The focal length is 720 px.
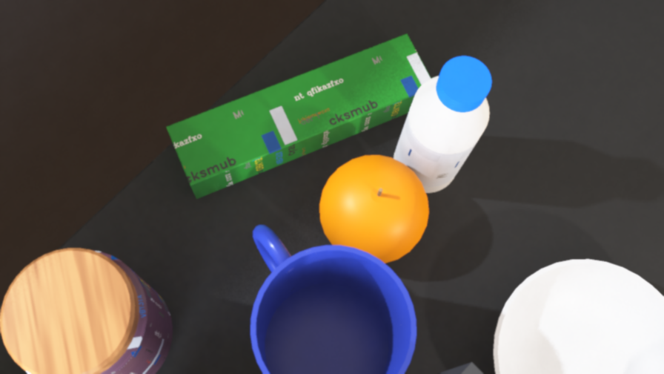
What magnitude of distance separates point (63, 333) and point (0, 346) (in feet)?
0.45

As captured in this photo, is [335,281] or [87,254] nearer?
[87,254]

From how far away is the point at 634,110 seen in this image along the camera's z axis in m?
0.57

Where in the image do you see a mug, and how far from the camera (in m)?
[330,312], 0.508 m

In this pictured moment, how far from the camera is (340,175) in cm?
48.3

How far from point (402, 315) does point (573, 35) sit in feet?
0.98

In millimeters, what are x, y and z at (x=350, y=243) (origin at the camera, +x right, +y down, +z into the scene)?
(12, 37, 475)

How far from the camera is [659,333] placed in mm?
498

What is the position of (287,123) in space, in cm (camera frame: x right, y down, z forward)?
(-3.2, -4.5, 51.8)

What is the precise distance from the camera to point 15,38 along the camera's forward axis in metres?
0.80

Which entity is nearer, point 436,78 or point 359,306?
point 436,78

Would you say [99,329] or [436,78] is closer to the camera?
[99,329]

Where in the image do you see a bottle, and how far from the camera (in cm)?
[445, 122], 43.5 cm

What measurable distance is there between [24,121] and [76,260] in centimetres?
58.7

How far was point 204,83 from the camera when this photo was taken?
126.2 cm

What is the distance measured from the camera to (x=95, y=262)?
40.2 centimetres

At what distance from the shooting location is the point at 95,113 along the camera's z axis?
1045 millimetres

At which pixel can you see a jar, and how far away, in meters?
(84,317), 0.393 meters

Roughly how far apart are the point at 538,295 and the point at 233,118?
24.9 centimetres

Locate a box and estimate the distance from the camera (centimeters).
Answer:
(298, 116), 52.0 centimeters

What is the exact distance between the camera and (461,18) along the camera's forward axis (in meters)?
0.59
